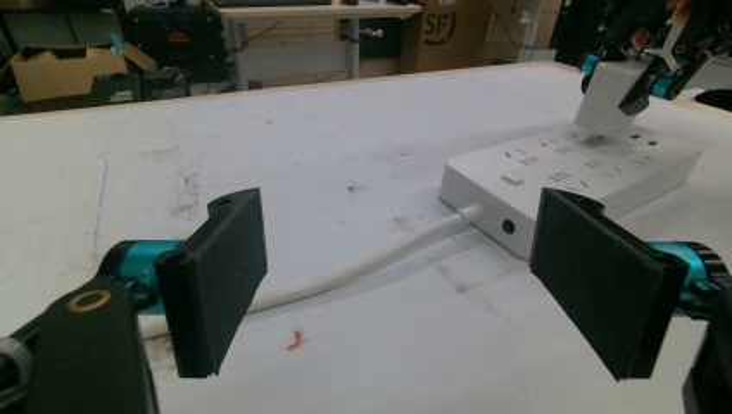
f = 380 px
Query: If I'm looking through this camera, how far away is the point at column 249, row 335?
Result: It's 6.9in away.
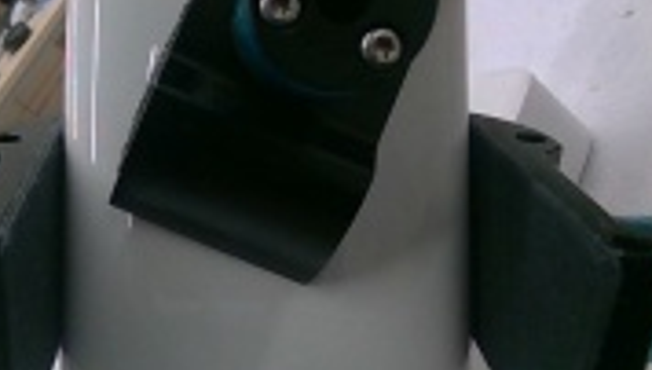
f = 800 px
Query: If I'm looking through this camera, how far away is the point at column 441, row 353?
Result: It's 3.9in away.
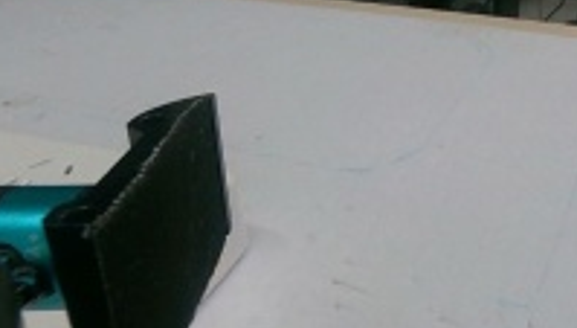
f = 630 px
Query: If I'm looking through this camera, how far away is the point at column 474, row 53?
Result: It's 14.8in away.
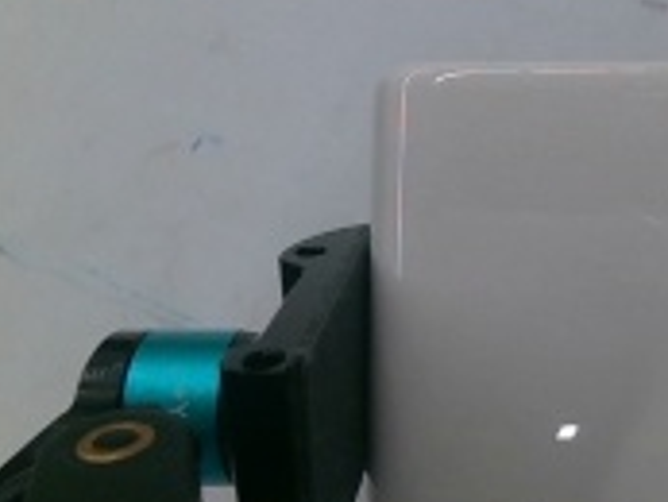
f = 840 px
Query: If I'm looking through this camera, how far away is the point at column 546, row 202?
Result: It's 3.7in away.
